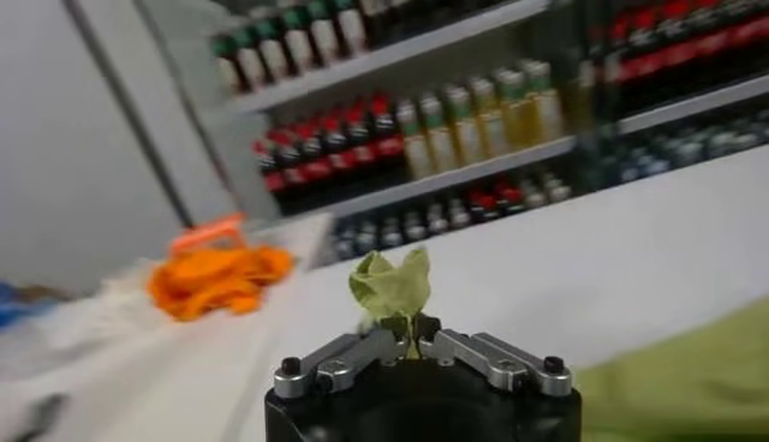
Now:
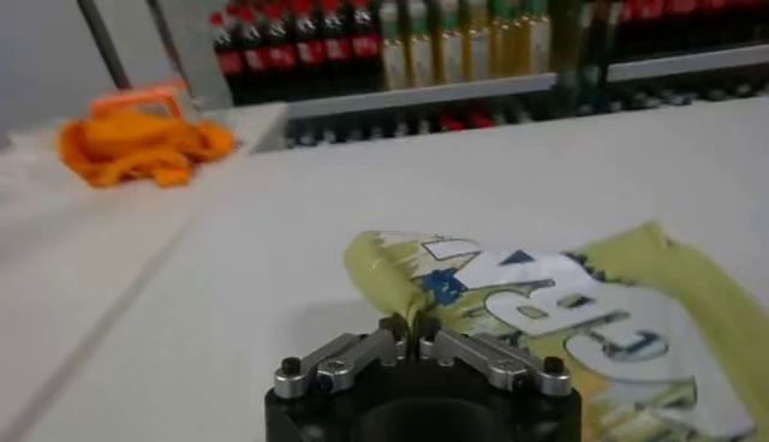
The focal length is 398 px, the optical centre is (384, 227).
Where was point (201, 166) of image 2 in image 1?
[266, 289]
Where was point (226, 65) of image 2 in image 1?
[272, 183]
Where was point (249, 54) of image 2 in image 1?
[290, 171]
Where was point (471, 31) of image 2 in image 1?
[484, 115]
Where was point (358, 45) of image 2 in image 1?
[383, 146]
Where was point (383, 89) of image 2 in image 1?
[413, 179]
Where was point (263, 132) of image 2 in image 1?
[314, 246]
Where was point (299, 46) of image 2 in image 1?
[332, 157]
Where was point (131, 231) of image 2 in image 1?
[220, 363]
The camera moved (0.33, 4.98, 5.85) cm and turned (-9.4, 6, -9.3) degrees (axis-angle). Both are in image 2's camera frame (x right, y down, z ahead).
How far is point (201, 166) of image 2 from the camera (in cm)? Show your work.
Match in image 1: (266, 289)
Lens distortion: small
With the camera's turn undone = (266, 289) rotated by (9.4, -6, 9.3) degrees = (217, 201)
Parallax in y = 201 - 166 = 35 px
Pixels from centre = 201 - 227 = -26 px
Depth = (focal length * move down - pixels from centre * move ahead) / parallax = (398 * 4.98 - (-26) * 5.85) / 35 = (1982.04 - (-152.1)) / 35 = 2134.14 / 35 = 61.0 cm
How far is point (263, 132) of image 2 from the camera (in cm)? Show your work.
Match in image 1: (314, 246)
Lens distortion: small
With the camera's turn undone = (314, 246) rotated by (9.4, -6, 9.3) degrees = (273, 165)
Parallax in y = 165 - 132 = 33 px
Pixels from centre = 165 - 227 = -62 px
Depth = (focal length * move down - pixels from centre * move ahead) / parallax = (398 * 4.98 - (-62) * 5.85) / 33 = (1982.04 - (-362.7)) / 33 = 2344.74 / 33 = 71.1 cm
